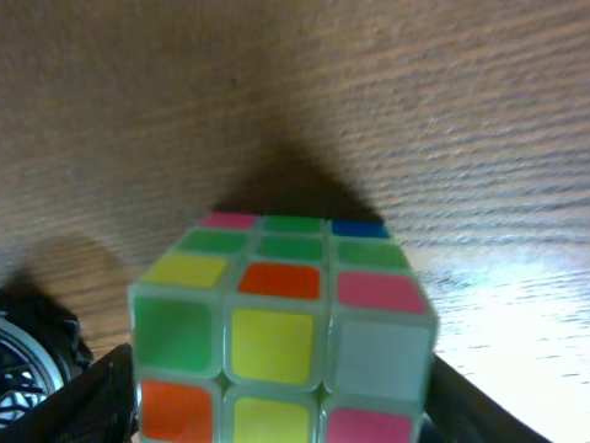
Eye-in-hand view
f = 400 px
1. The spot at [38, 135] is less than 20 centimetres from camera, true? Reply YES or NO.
YES
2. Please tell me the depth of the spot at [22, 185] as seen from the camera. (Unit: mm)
127 millimetres, roughly.
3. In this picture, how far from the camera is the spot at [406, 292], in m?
0.081 metres.
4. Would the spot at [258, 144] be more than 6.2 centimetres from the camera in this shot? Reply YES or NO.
YES
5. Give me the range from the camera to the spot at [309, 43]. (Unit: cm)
Maybe 11.1 centimetres.
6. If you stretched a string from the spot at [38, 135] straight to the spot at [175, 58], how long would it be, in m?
Roughly 0.053 metres in a straight line.
